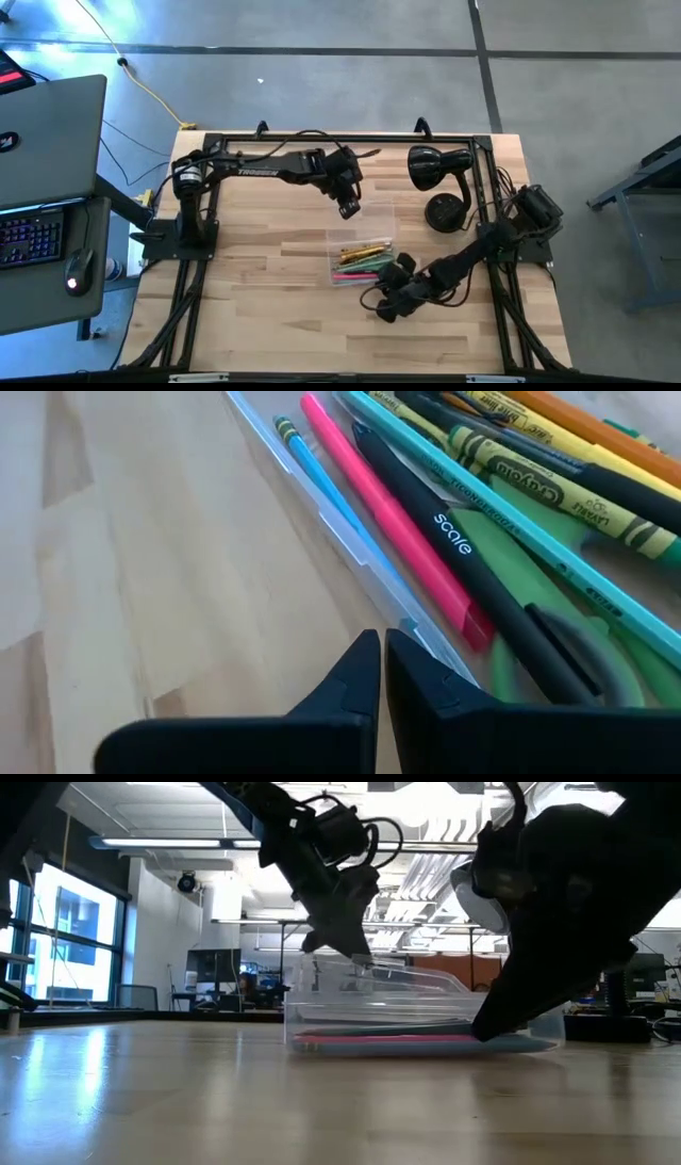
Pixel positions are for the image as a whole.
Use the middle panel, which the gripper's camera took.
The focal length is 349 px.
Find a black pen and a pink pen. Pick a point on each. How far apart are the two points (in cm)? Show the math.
Black pen: at (459, 552), depth: about 12.6 cm
Pink pen: at (388, 503), depth: about 14.3 cm
Difference in the image plane: about 3.2 cm
Depth difference = 14.3 - 12.6 = 1.7 cm
Distance = sqrt(difference in the image plane^2 + depth difference^2) = sqrt(3.2^2 + 1.7^2) = 3.6 cm
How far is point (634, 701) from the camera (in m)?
0.10
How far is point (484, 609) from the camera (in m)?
0.12
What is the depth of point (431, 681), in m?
0.07
